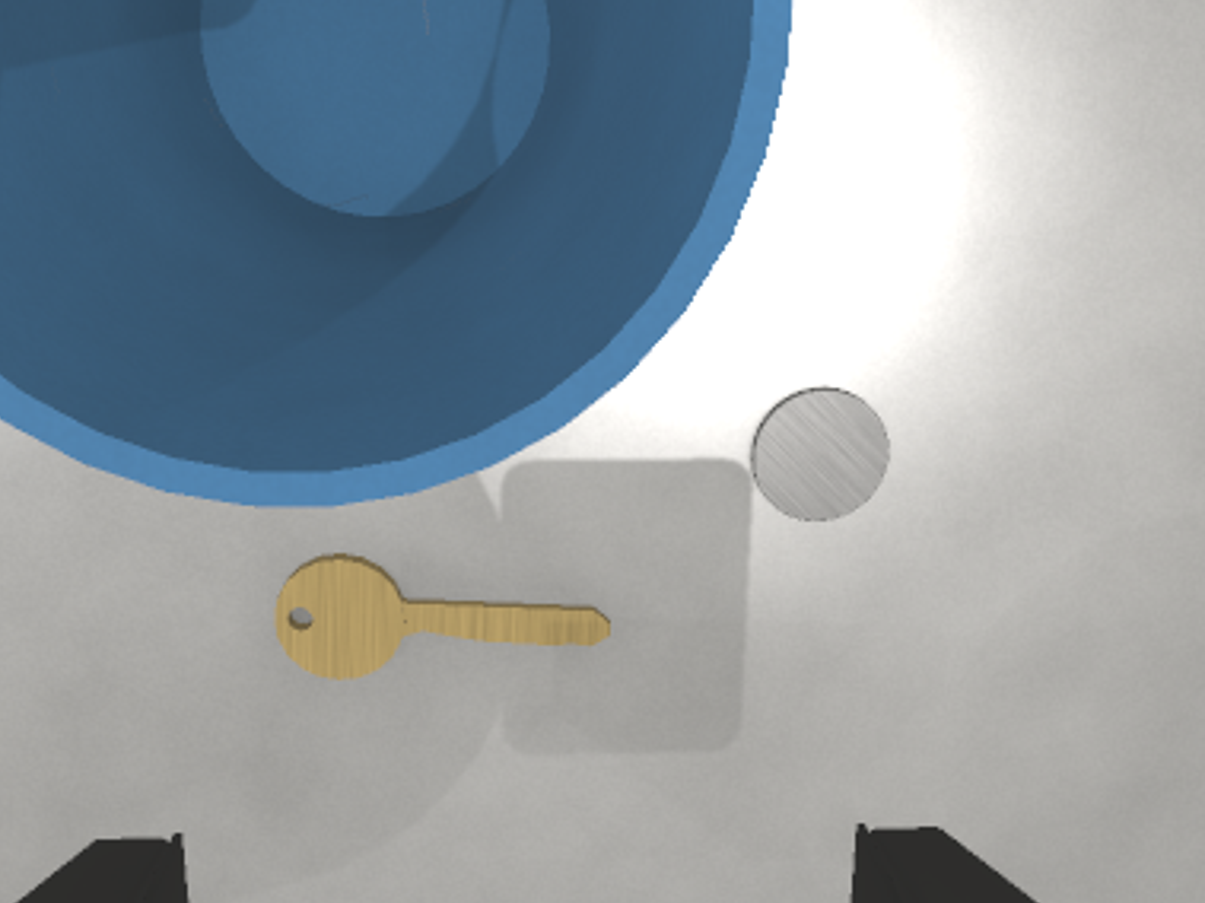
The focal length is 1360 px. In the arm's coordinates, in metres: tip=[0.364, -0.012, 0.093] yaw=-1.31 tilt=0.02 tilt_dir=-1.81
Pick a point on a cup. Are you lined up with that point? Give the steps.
Cup: at (265, 90)
Going straight down, the gripper lands at: (512, 590)
Error right in the image ≈ -0.034 m
Error up in the image ≈ 0.077 m
Image right, in the arm's axes = (cos(yaw), sin(yaw)) = (cos(-1.31), sin(-1.31)) = (0.258, -0.966)
Image up, in the arm's axes = (-sin(yaw), cos(yaw)) = (0.966, 0.258)
Move = error right × image right + error up × image up = -0.034 × (0.258, -0.966) + 0.077 × (0.966, 0.258) = (0.066, 0.053) m
Goal = tip + move = (0.364, -0.012) + (0.066, 0.053) = (0.430, 0.041) m
Length of the move = √(0.066² + 0.053²) = 0.085 m
Lined up (within 0.02 m)? 0.085 ≥ 0.02, so no
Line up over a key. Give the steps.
Key: at (383, 615)
Going straight down, the gripper lands at: (512, 590)
Error right in the image ≈ -0.021 m
Error up in the image ≈ -0.003 m
Image right, in the arm's axes = (cos(yaw), sin(yaw)) = (cos(-1.31), sin(-1.31)) = (0.258, -0.966)
Image up, in the arm's axes = (-sin(yaw), cos(yaw)) = (0.966, 0.258)
Move = error right × image right + error up × image up = -0.021 × (0.258, -0.966) + (-0.003) × (0.966, 0.258) = (-0.008, 0.020) m
Goal = tip + move = (0.364, -0.012) + (-0.008, 0.020) = (0.356, 0.008) m
Length of the move = √((-0.008)² + 0.020²) = 0.022 m
Lined up already (within 0.02 m)? 0.022 ≥ 0.02, so no
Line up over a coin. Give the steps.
Coin: at (818, 453)
Going straight down, the gripper lands at: (512, 590)
Error right in the image ≈ 0.049 m
Error up in the image ≈ 0.023 m
Image right, in the arm's axes = (cos(yaw), sin(yaw)) = (cos(-1.31), sin(-1.31)) = (0.258, -0.966)
Image up, in the arm's axes = (-sin(yaw), cos(yaw)) = (0.966, 0.258)
Move = error right × image right + error up × image up = 0.049 × (0.258, -0.966) + 0.023 × (0.966, 0.258) = (0.035, -0.041) m
Goal = tip + move = (0.364, -0.012) + (0.035, -0.041) = (0.399, -0.053) m
Length of the move = √(0.035² + (-0.041)²) = 0.054 m
Lined up already (within 0.02 m)? 0.054 ≥ 0.02, so no
